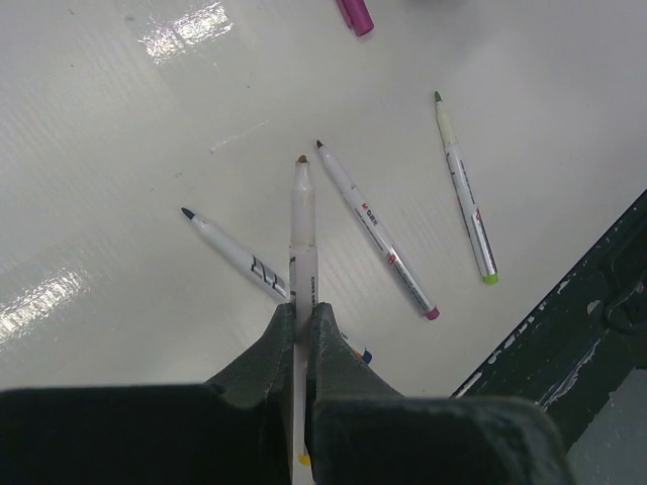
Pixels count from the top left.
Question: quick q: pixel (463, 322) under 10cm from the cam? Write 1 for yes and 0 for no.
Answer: 0

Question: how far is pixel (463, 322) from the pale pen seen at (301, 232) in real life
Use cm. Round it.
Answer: 18

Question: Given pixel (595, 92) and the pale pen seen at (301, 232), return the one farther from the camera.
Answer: pixel (595, 92)

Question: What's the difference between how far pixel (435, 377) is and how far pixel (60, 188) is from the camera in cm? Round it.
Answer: 9

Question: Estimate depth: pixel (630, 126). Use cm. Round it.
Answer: 34

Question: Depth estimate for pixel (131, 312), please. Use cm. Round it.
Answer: 19

